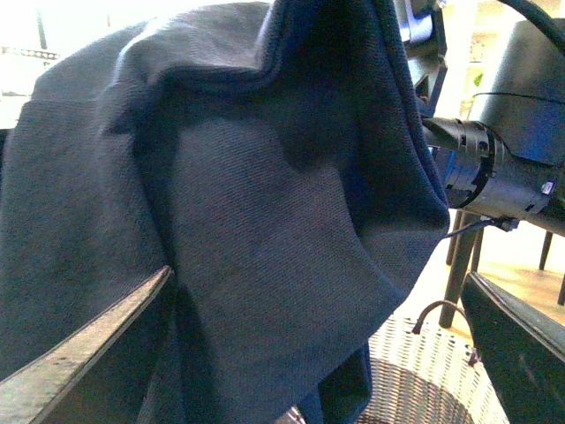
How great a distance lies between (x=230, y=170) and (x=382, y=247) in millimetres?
61

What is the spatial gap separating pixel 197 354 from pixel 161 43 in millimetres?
94

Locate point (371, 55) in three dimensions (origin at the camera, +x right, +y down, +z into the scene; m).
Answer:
(0.027, -0.049, 0.106)

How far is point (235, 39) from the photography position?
12.1cm

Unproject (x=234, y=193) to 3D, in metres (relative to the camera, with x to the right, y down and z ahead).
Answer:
(-0.014, -0.007, 0.106)

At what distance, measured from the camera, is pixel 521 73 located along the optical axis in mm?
189

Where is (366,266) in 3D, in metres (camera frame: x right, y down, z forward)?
(0.027, 0.016, 0.112)

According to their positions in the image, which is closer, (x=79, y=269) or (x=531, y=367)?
(x=531, y=367)

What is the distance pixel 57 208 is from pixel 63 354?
0.056 meters

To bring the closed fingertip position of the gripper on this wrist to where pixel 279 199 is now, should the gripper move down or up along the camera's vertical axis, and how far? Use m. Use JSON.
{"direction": "up", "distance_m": 0.024}

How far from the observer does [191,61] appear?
0.340 ft

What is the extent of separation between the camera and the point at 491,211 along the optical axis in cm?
21.4

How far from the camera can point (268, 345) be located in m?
0.101

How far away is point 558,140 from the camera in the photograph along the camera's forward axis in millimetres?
190

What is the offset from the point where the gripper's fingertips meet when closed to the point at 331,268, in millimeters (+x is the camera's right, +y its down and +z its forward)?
(5, -2, 9)

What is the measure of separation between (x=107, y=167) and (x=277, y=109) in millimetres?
55

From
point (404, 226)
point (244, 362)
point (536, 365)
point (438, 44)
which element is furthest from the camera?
point (438, 44)

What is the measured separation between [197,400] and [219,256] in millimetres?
42

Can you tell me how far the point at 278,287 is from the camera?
0.105 m

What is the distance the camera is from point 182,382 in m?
0.100

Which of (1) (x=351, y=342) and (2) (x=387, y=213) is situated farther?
(2) (x=387, y=213)

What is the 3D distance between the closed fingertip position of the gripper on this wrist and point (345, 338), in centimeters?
2.1

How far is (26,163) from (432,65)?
184 millimetres

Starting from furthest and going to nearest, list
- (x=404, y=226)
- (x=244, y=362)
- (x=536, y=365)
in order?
(x=404, y=226) > (x=244, y=362) > (x=536, y=365)

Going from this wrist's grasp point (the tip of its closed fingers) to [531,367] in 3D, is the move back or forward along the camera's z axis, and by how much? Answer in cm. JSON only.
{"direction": "back", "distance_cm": 2.6}

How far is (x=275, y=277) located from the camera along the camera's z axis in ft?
0.345
